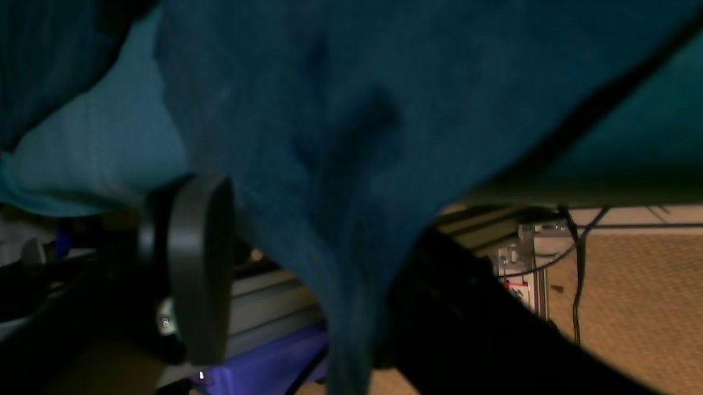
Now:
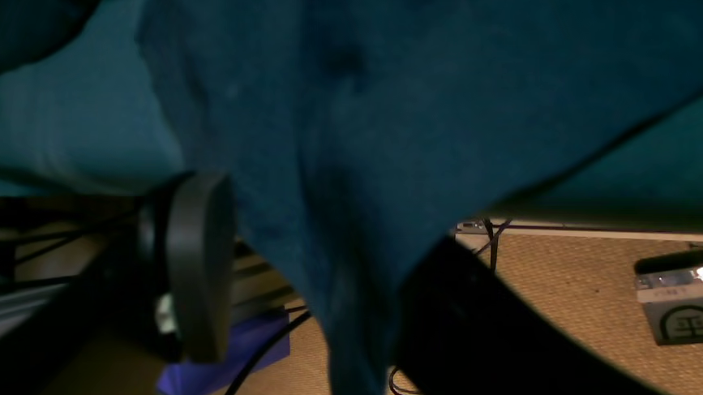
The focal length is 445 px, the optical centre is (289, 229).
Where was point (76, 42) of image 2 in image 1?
[115, 67]
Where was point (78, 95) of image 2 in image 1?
[119, 116]
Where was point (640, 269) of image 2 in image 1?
out of view
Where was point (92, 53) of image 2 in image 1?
[127, 76]
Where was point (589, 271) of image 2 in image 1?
[701, 274]
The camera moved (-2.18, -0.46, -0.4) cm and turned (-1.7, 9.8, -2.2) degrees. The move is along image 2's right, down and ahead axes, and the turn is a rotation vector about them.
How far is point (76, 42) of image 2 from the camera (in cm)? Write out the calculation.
In image 1: (115, 67)
Lens distortion: small
Corrected for the turn = (115, 67) rotated by (1.7, -9.8, 2.2) degrees = (25, 28)
Parallax in x = 25 - 76 = -51 px
Pixels from centre = 25 - 289 = -264 px
Depth = (focal length × move right - pixels from centre × move ahead) / parallax = (445 × (-2.18) - (-264) × (-0.4)) / (-51) = (-970.1 - 105.6) / (-51) = -1075.7 / (-51) = 21.1 cm
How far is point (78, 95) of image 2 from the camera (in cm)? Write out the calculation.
In image 1: (119, 116)
Lens distortion: small
Corrected for the turn = (119, 116) rotated by (1.7, -9.8, 2.2) degrees = (28, 83)
Parallax in x = 28 - 78 = -50 px
Pixels from centre = 28 - 289 = -261 px
Depth = (focal length × move right - pixels from centre × move ahead) / parallax = (445 × (-2.18) - (-261) × (-0.4)) / (-50) = (-970.1 - 104.4) / (-50) = -1074.5 / (-50) = 21.5 cm
